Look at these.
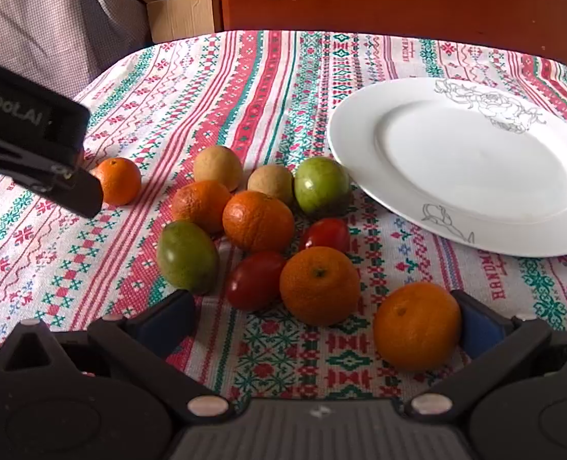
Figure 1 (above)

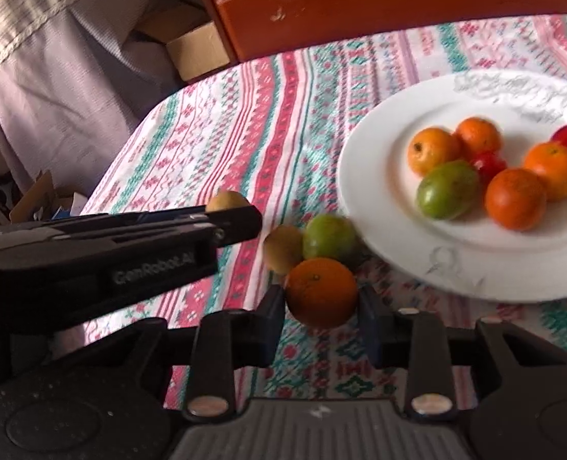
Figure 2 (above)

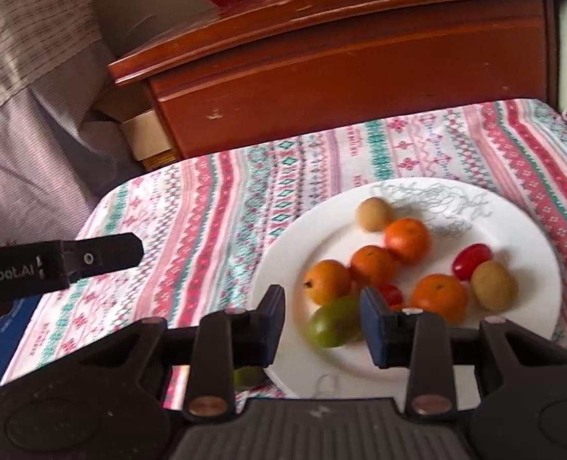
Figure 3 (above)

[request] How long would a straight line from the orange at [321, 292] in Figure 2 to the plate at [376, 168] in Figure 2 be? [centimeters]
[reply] 11.9 cm
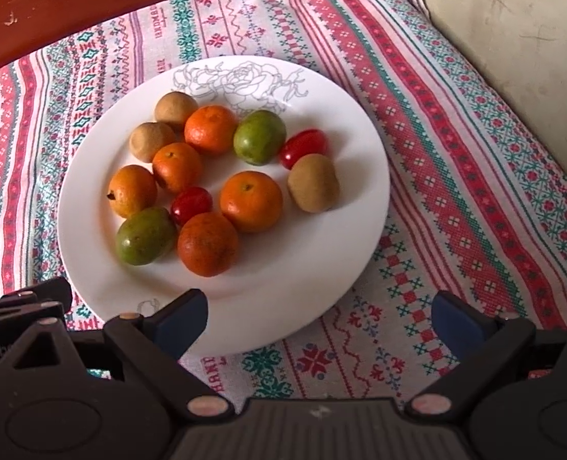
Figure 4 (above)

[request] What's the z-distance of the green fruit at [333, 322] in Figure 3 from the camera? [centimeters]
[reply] 21.3 cm
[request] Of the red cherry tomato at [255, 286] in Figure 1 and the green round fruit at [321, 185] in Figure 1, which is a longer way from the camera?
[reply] The green round fruit
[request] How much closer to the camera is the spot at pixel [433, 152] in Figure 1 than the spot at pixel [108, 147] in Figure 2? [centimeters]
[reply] 32.9 cm
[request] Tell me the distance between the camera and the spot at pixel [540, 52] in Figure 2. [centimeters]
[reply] 26.4 cm
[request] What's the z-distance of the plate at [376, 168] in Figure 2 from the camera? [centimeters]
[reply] 22.6 cm
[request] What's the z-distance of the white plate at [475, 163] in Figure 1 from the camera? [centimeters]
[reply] 22.0 cm
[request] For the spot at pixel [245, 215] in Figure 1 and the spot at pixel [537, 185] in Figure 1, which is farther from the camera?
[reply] The spot at pixel [537, 185] in Figure 1
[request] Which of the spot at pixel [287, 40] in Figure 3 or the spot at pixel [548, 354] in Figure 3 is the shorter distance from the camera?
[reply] The spot at pixel [548, 354] in Figure 3
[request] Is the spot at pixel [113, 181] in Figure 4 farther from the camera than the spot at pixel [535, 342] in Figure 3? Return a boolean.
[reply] True
